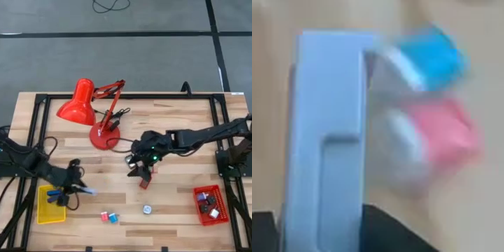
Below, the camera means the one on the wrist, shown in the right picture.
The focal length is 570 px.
The camera depth at point (275, 133) is 252 millimeters.
Comparing how far the flat pale-grey plastic block seen at (326, 188) and point (385, 20) are from the camera, the nearer is the flat pale-grey plastic block seen at (326, 188).
Measured from the camera, point (494, 182) is 280 millimeters away.
